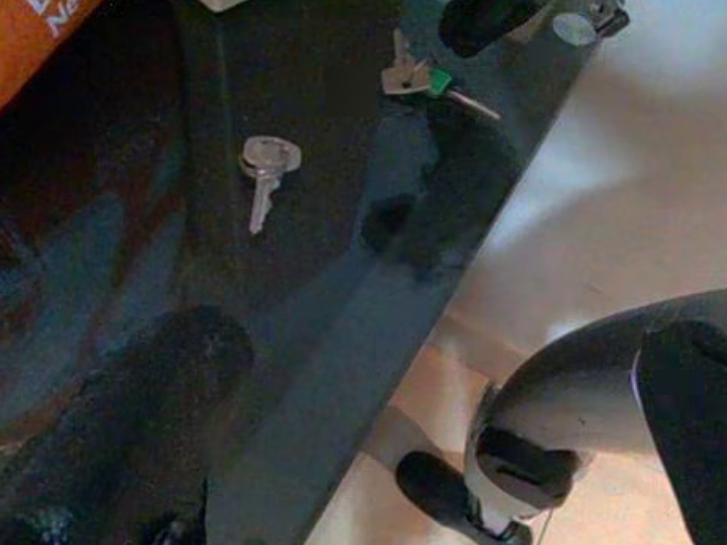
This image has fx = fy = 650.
Operator: How far off is the spot at [161, 225] from whoever took this picture? Answer in millimetres.
Robot: 293
Operator: Report the depth value at the spot at [269, 507]. Answer in millimetres.
Robot: 247
Operator: Guess how far the spot at [188, 443] is from the lens. Answer in millimetres.
Robot: 79
Operator: Could you estimate how far the spot at [674, 370] is from the camera? Answer in millimetres.
Robot: 92
